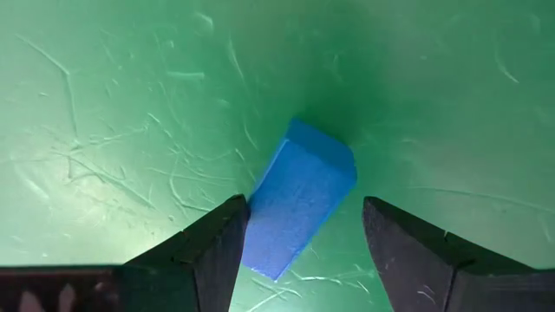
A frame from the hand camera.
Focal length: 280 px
Input: What distance separates the blue block at (298, 195) from the camera (mm)? Tell me briefly.
Output: 99 mm from the camera.
Input: Please report the distance between the lens and the spot at (84, 205). I need it in mm. Tell me briefly.
Output: Depth: 151 mm.
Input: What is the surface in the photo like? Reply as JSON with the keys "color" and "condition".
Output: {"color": "green", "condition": "scratched and slightly shiny"}
Input: Which is further off, the spot at (288, 251) or the spot at (315, 269)? Tell me briefly.
Output: Probably the spot at (315, 269).
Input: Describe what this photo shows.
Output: A blue block lies on a scuffed green surface, seen from close above. Two dark gripper fingers reach in from the bottom left and bottom right, with the block near the gap between them. Light reflects off the surface, most brightly toward the left.
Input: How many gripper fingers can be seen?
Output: Two gripper fingers can be seen.
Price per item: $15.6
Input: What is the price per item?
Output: $15.6 per item
Input: Straight-line distance, the blue block at (298, 195) to the spot at (494, 221) (mm)? Tell me briefly.
Output: Approximately 93 mm.
